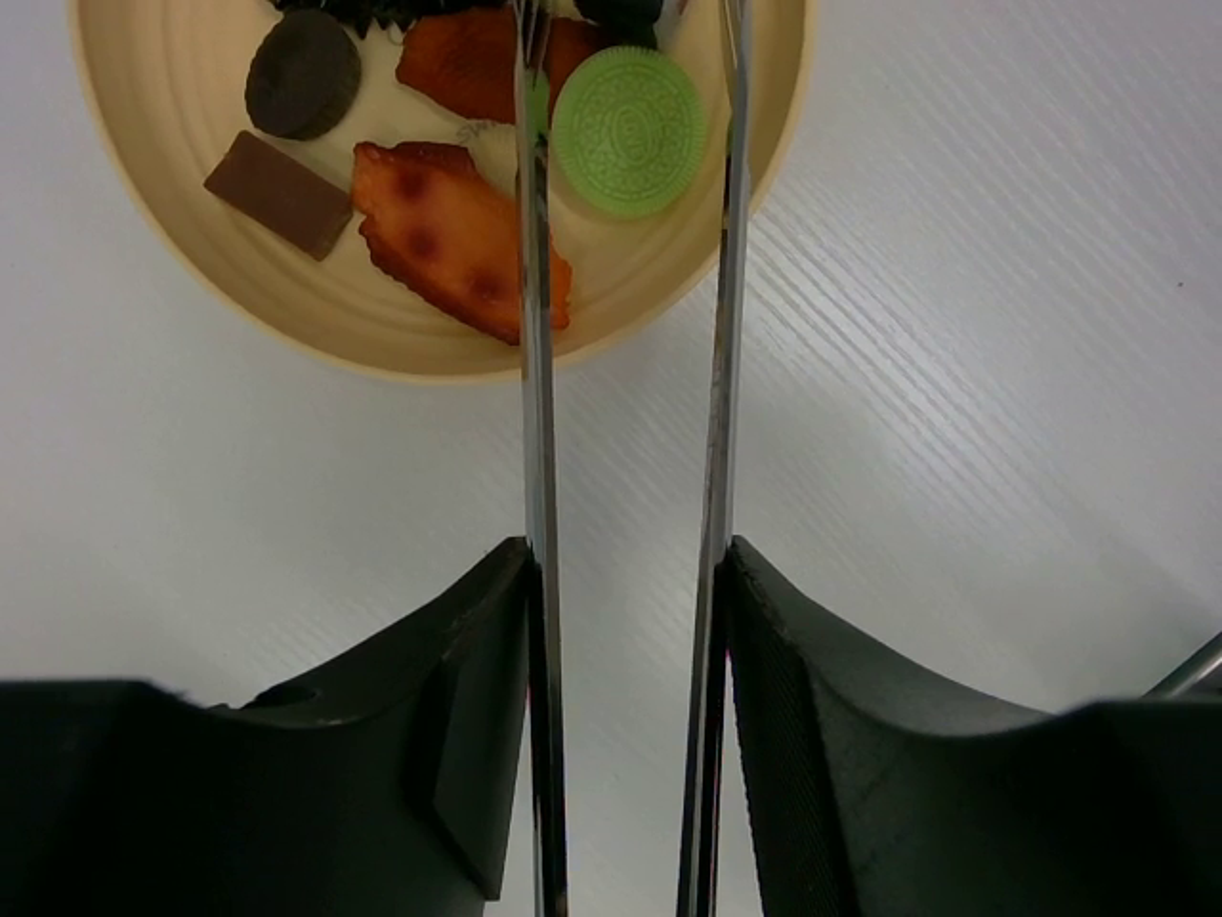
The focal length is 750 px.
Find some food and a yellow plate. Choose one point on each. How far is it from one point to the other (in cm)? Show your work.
Food: pixel (440, 228), depth ≈ 20.6 cm
Yellow plate: pixel (163, 65), depth ≈ 21.4 cm
Offset across the image ≈ 9.7 cm
Depth offset = 21.4 - 20.6 = 0.8 cm
Straight-line distance = √(offset across the image² + depth offset²) = √(9.7² + 0.8²) = 9.7 cm
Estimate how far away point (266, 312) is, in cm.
21.4
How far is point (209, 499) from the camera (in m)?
0.244
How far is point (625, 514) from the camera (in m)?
0.242
